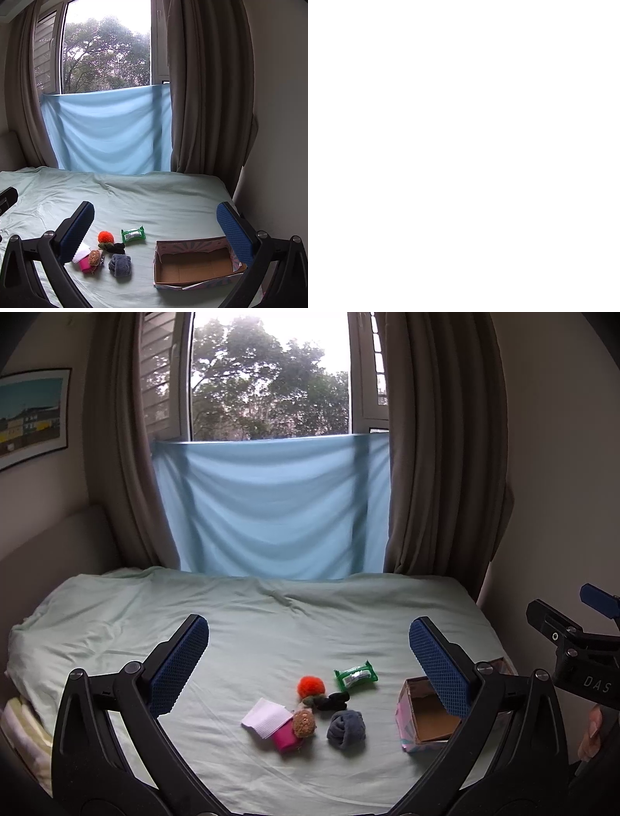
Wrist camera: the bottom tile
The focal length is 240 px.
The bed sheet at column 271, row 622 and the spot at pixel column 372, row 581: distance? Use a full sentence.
From the bed sheet at column 271, row 622 to the spot at pixel column 372, row 581 it is 41.5 cm.
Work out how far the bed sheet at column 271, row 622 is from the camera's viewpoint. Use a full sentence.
The camera is separated from the bed sheet at column 271, row 622 by 75.8 cm.
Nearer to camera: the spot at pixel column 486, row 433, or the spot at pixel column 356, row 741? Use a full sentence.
Between the spot at pixel column 486, row 433 and the spot at pixel column 356, row 741, the one more in the foreground is the spot at pixel column 356, row 741.
